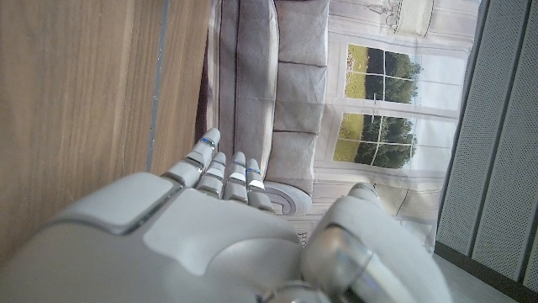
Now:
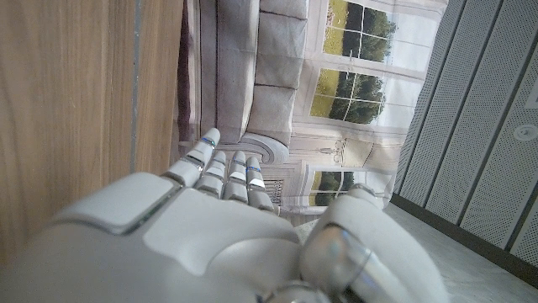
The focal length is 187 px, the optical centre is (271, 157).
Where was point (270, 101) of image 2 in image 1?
[289, 147]
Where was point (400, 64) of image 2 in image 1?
[430, 104]
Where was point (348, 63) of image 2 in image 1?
[372, 106]
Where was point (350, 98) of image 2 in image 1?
[377, 142]
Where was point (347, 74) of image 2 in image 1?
[372, 117]
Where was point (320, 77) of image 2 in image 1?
[343, 122]
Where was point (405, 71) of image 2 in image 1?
[436, 111]
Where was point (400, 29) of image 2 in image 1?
[425, 69]
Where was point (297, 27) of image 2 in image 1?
[316, 74]
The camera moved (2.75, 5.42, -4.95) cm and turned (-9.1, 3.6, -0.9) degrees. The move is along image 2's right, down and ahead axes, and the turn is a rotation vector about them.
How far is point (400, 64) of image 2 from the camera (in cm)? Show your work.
Match in image 1: (430, 104)
Lens distortion: small, but non-square pixels can throw off triangulation
Depth by eye ≈ 65.8 cm
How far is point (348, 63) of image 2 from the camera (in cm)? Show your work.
Match in image 1: (372, 106)
Lens distortion: small, but non-square pixels can throw off triangulation
Depth by eye ≈ 61.6 cm
